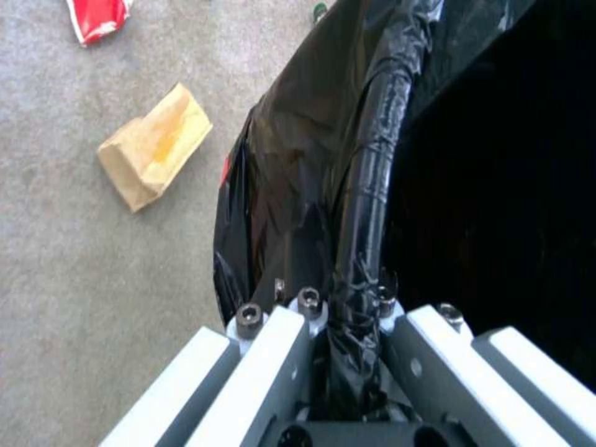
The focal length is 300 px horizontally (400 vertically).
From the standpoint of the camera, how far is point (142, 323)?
16.76 inches

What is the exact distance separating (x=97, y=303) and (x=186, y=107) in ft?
0.81

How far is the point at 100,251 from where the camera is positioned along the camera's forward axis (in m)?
0.43

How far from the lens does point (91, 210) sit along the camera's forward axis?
0.44 metres

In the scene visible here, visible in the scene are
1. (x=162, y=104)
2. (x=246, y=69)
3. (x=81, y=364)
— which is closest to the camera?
(x=81, y=364)

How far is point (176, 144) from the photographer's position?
0.45 meters

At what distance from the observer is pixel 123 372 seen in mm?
397

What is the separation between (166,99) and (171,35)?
0.21 m

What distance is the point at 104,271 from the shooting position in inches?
16.59

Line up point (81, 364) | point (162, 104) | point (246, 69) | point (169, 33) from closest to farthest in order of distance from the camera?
point (81, 364) → point (162, 104) → point (169, 33) → point (246, 69)

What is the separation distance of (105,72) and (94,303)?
0.969ft

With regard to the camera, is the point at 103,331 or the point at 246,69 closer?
the point at 103,331

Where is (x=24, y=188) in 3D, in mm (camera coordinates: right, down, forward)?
(-367, -34, 403)

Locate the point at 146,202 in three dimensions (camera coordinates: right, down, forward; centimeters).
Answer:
(-22.1, -2.2, 44.3)

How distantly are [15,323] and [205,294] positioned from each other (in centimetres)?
22.7

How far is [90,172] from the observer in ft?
1.48

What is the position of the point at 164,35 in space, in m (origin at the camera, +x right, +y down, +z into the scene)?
(-0.262, -0.276, 0.593)

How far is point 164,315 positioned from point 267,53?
0.51 meters

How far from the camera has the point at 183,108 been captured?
1.549 feet

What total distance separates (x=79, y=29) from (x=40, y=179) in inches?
8.08

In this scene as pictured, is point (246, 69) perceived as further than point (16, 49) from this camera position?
Yes

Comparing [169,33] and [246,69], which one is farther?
[246,69]

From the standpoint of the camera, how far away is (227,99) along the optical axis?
2.048ft
